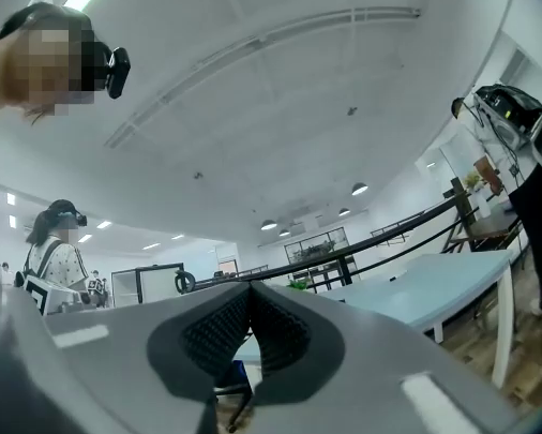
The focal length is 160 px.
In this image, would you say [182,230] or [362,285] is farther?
[182,230]

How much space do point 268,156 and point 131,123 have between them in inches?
118.47

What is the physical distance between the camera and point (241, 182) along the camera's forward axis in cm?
458.4

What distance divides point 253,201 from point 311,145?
111.40 inches

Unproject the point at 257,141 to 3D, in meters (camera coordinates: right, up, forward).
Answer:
(-0.271, 1.643, 3.322)

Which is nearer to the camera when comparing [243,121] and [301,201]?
[243,121]

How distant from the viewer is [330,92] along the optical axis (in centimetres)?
258.7

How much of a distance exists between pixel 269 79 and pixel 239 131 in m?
1.13

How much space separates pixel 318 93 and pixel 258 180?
9.318 ft

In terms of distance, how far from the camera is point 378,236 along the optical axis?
53.14 inches

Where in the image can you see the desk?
[432,280]

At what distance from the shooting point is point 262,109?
8.565 feet

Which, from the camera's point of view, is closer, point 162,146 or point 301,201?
point 162,146

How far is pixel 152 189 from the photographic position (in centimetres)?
268.1

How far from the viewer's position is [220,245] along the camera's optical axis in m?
6.12

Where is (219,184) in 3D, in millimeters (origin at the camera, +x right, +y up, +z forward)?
(-1448, 896, 4315)

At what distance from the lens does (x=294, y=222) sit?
6991 mm

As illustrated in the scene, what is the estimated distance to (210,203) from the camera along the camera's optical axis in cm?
434.8
